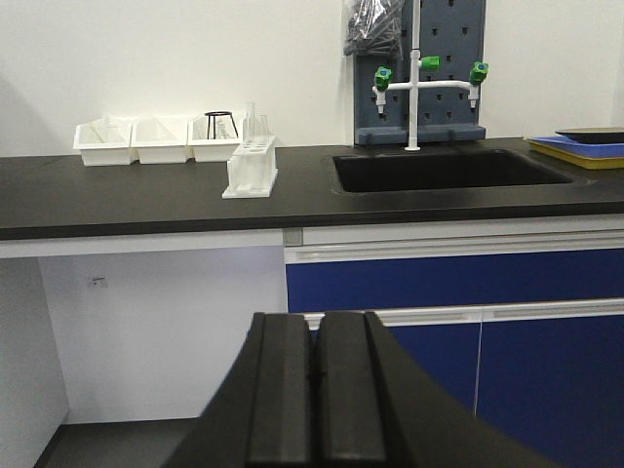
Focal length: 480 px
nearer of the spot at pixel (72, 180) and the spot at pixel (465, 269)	The spot at pixel (465, 269)
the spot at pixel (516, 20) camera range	151 centimetres
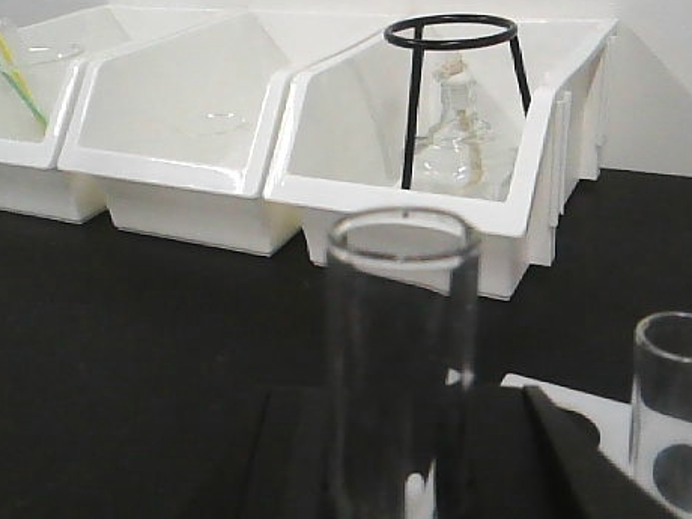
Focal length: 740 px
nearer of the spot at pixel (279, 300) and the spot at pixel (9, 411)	The spot at pixel (9, 411)
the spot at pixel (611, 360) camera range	36 centimetres
